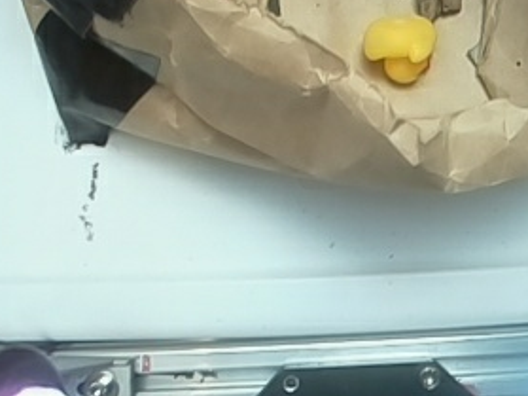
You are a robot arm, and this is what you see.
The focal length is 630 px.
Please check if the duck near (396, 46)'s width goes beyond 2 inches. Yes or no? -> No.
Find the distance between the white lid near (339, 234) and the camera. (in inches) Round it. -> 12
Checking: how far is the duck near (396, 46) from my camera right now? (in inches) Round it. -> 11
